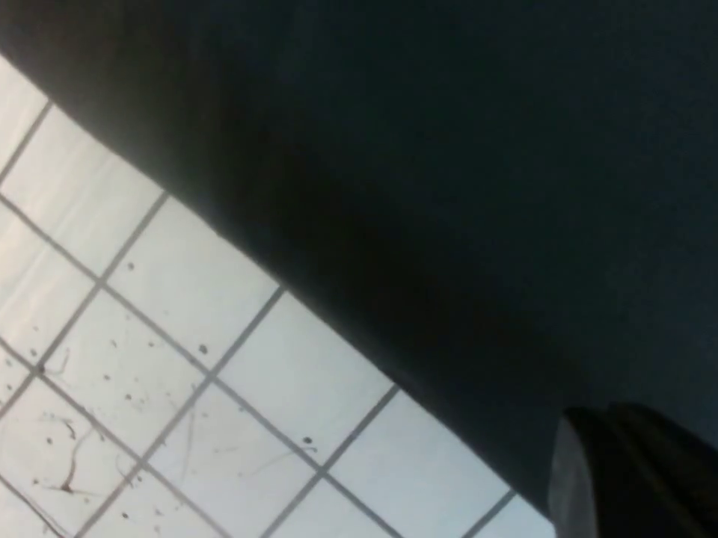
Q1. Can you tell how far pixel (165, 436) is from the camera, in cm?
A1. 23.5 centimeters

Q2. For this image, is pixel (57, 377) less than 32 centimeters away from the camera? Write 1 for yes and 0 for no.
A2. 1

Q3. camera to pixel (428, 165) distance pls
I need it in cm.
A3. 20.6 centimeters

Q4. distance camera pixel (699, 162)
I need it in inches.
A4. 7.6 inches

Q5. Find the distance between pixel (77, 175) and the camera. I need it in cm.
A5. 23.2 centimeters

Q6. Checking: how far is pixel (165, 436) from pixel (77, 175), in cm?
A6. 9.4 centimeters

